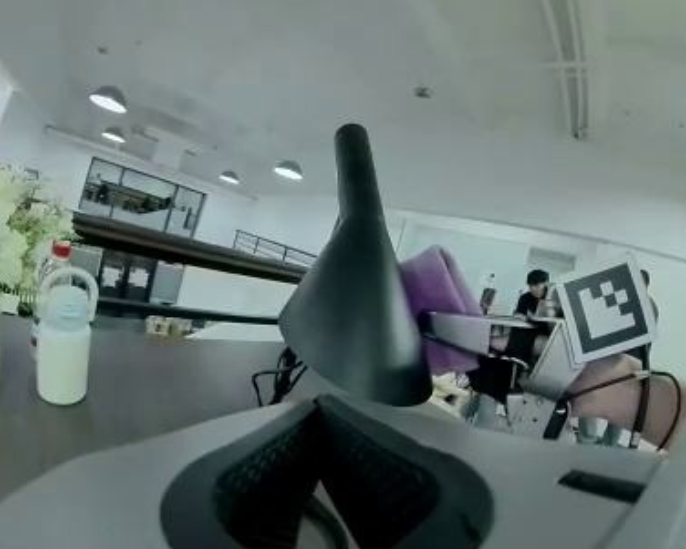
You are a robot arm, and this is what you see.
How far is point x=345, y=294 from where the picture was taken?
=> About 0.21 metres.
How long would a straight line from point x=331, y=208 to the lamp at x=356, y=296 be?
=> About 5.64 metres.
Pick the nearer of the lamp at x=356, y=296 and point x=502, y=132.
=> The lamp at x=356, y=296.
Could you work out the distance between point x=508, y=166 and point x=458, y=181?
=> About 0.70 metres.
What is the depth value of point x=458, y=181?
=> About 3.66 metres.
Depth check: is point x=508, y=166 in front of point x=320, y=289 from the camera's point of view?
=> No.
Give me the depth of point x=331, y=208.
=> About 5.66 metres.
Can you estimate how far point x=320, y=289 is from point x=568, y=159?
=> About 4.07 metres.
